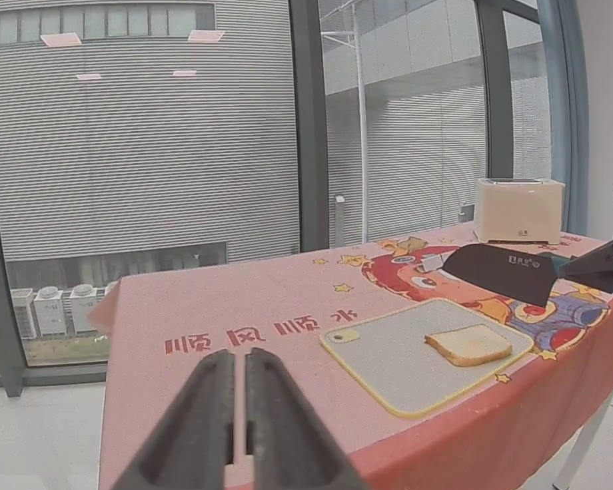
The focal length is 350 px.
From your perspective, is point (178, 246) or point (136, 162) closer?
point (136, 162)

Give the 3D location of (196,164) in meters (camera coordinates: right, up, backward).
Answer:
(-0.455, 0.332, -1.377)

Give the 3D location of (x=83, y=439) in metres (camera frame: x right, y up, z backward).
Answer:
(-0.752, -0.749, -1.033)

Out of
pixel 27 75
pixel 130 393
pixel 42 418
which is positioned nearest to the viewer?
pixel 130 393

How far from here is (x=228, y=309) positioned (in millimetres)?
592

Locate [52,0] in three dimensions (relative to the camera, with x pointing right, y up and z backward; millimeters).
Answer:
(-988, 959, -911)

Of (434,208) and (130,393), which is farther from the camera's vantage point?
(434,208)

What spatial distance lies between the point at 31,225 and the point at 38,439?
0.849 meters

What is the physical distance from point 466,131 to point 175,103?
1.748 meters

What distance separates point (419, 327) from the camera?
53.1cm

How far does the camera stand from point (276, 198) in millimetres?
1601

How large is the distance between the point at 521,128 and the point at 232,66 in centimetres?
214.3

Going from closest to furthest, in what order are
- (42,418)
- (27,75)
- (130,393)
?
(130,393) < (27,75) < (42,418)

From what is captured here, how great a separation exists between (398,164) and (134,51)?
1431 millimetres

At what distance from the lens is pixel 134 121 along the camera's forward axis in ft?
3.972

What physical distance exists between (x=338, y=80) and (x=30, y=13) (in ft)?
4.688

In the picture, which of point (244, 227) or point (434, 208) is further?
point (434, 208)

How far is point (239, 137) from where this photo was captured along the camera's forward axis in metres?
1.444

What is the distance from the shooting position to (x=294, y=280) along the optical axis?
717mm

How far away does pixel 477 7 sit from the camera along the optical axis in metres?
1.927

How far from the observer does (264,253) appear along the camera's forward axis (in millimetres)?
1623

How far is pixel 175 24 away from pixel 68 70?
491 mm

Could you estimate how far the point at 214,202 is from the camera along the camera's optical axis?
145.2cm
